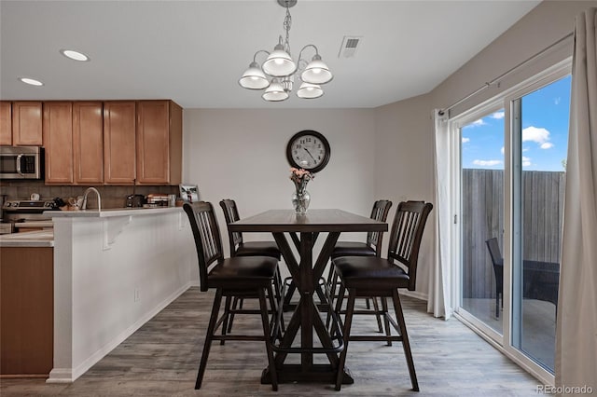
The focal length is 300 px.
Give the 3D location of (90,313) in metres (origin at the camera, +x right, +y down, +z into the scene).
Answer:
(-1.46, 0.80, 2.13)

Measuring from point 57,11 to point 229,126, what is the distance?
2.27 m

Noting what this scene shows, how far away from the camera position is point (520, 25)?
6.79 ft

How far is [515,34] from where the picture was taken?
2121mm

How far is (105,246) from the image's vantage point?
90.1 inches

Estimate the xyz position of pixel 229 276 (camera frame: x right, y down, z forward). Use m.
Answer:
(-0.40, 0.45, 1.76)

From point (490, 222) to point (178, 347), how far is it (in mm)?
2775

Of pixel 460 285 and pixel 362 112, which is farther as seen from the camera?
pixel 362 112

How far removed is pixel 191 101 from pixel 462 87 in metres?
3.05

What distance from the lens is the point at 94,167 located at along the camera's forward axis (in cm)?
386

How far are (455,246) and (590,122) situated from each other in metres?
1.81

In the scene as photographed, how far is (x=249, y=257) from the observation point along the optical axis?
2156mm

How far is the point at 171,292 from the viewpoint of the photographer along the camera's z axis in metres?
3.50

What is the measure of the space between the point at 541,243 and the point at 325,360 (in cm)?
168

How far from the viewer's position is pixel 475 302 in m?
2.85

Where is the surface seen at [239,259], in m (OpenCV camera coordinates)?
(-0.40, 0.41, 2.05)

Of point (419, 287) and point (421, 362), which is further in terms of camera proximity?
point (419, 287)

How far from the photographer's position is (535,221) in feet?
6.86

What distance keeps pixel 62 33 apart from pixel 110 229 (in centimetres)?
150

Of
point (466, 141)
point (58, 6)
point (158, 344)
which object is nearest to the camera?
point (58, 6)

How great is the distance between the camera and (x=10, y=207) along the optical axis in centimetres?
391

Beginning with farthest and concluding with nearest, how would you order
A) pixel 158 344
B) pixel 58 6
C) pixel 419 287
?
pixel 419 287, pixel 158 344, pixel 58 6

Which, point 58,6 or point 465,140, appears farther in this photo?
point 465,140
